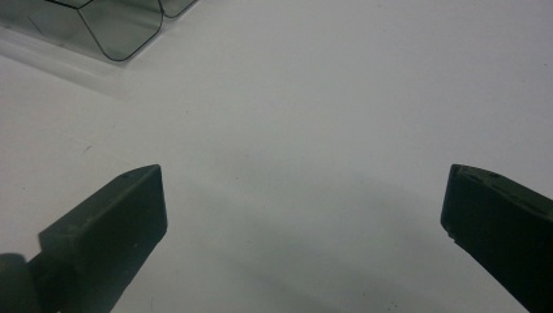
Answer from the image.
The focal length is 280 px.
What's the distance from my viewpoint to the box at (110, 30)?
The distance between the lens and the box at (110, 30) is 0.184 m.
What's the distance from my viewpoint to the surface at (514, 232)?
The distance between the lens and the surface at (514, 232) is 0.067 m.
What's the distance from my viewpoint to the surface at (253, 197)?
The distance between the lens and the surface at (253, 197) is 0.143 m.
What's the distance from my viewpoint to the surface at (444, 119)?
The distance between the lens and the surface at (444, 119) is 0.169 m.
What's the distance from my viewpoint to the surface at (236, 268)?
The distance between the lens and the surface at (236, 268) is 0.124 m.
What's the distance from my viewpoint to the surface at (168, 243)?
The distance between the lens and the surface at (168, 243) is 0.130 m.
